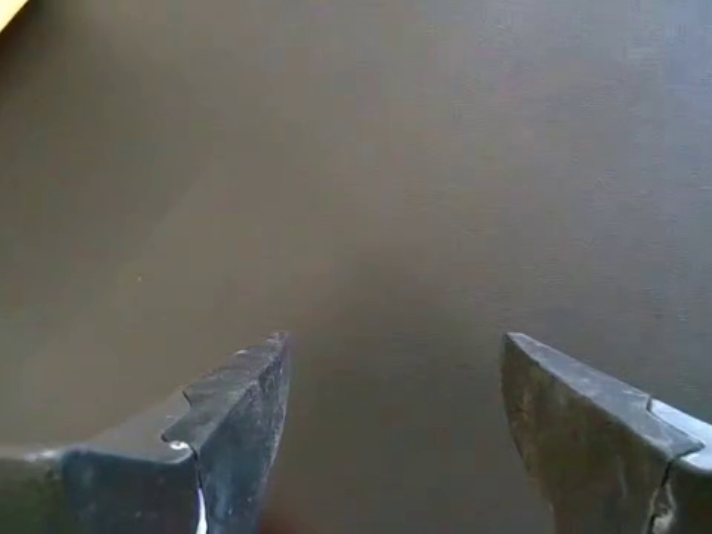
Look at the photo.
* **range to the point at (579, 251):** 7.4 in
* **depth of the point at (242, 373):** 3.6 in
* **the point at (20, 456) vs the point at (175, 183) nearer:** the point at (20, 456)
